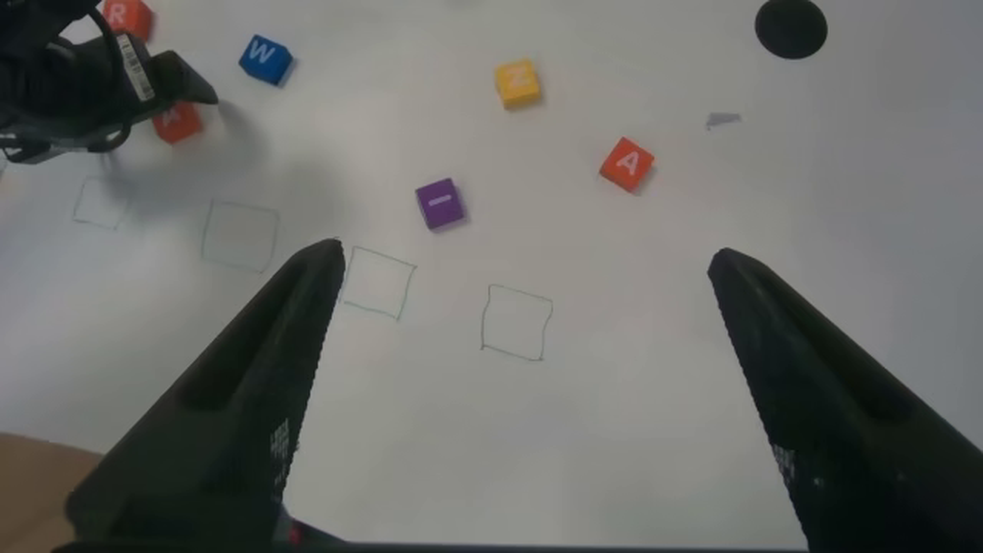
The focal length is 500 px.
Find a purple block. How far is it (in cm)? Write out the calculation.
Position in the image: (438, 198)
Endpoints: (433, 185), (447, 224)
Size in the image = sqrt((447 - 433)**2 + (224 - 185)**2) = 41 px
True size ~ 3.2 cm
Distance = focal length * true size / size in the image = 500 * 3.2 / 41 = 39.0 cm
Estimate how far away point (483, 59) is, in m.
0.414
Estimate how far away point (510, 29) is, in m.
0.418
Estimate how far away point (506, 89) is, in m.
0.392
